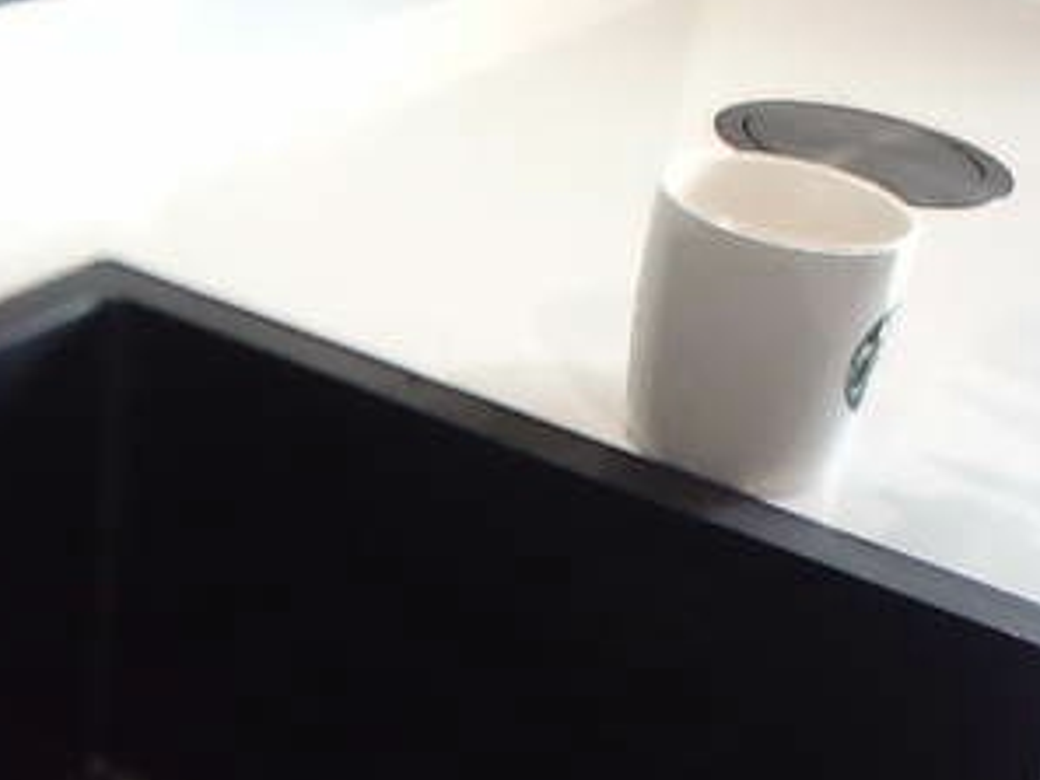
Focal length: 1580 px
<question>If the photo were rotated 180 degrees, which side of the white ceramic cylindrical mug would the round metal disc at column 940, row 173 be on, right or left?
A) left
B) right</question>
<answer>A</answer>
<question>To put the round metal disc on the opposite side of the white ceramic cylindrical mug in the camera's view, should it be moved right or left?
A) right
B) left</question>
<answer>B</answer>
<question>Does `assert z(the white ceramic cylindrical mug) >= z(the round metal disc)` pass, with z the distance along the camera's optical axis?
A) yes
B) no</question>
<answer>B</answer>
